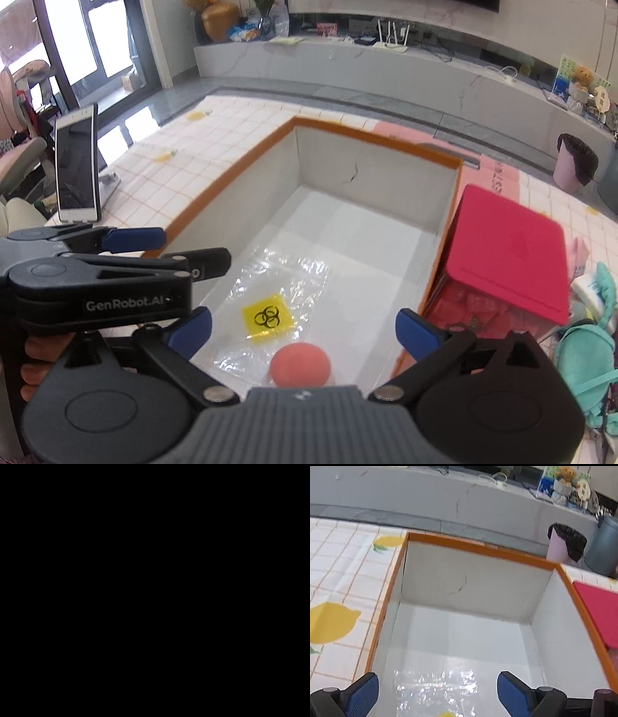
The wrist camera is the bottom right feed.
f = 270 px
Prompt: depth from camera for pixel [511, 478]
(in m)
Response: ~1.867m.

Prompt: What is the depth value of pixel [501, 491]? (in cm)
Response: ~163.5cm.

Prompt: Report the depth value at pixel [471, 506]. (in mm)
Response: ~1692mm.

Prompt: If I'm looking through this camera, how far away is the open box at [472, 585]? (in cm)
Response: ~37.5cm.

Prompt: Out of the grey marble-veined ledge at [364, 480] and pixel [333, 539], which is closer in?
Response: Pixel [333, 539].

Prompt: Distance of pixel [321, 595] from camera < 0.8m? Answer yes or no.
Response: Yes.

